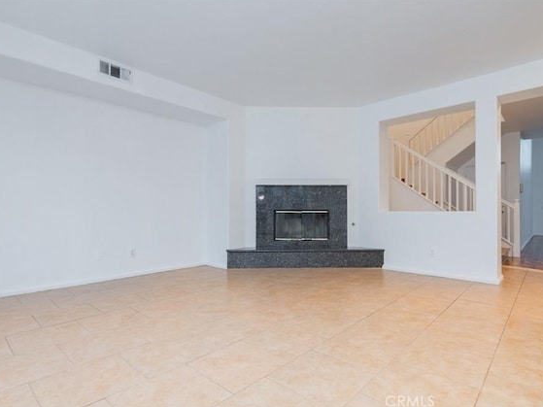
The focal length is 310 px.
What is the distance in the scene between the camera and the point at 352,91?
460 cm

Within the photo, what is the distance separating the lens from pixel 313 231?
5.34m

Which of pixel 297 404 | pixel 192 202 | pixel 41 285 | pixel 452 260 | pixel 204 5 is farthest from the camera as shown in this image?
pixel 192 202

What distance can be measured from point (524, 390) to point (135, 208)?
4472 millimetres

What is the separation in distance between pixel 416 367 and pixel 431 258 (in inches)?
117

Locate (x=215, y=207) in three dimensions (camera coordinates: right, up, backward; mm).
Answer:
(-945, -65, -5235)

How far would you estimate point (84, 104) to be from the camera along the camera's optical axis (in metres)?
4.00

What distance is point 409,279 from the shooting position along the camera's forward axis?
422 centimetres

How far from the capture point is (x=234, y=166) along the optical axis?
5136 mm

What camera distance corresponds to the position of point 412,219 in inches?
186

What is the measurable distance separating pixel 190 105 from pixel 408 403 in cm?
417

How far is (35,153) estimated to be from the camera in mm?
3615

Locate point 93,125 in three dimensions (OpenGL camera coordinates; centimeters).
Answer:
(-234, 102, -409)

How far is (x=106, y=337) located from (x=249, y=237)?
3148 millimetres

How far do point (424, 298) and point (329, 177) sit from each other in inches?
102

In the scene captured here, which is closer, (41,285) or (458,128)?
(41,285)

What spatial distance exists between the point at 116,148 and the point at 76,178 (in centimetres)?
67

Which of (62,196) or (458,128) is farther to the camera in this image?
(458,128)

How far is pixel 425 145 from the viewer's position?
22.6 ft

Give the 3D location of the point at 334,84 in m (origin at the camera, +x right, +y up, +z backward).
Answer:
(0.86, 1.64, -4.30)

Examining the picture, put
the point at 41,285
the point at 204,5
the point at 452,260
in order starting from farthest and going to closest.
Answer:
1. the point at 452,260
2. the point at 41,285
3. the point at 204,5

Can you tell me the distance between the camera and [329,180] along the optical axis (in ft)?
17.2
